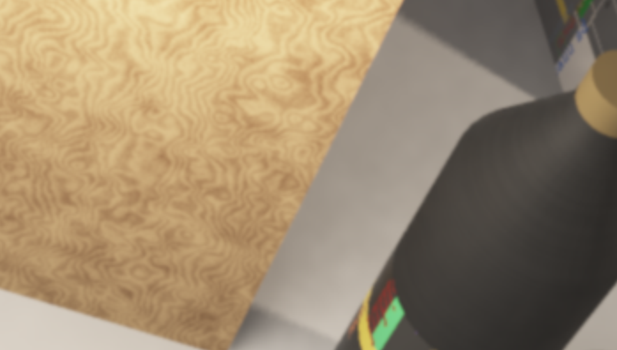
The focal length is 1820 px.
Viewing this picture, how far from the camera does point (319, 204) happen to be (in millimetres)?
999

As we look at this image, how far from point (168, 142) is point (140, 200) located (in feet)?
0.161

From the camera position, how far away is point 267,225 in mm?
833

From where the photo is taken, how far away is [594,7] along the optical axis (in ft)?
3.457

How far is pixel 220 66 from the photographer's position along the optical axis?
0.750m

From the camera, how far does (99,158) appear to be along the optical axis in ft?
2.675

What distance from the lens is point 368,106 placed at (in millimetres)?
1047

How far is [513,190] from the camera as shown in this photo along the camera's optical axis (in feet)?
2.331

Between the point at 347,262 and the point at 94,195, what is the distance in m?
0.190

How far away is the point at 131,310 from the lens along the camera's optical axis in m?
0.912

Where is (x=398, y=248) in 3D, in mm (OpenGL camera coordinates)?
(39, -32, -796)

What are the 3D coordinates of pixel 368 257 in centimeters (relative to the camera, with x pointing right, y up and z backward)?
(3.3, -4.5, -98.9)

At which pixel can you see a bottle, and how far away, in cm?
(483, 290), 73.6 cm
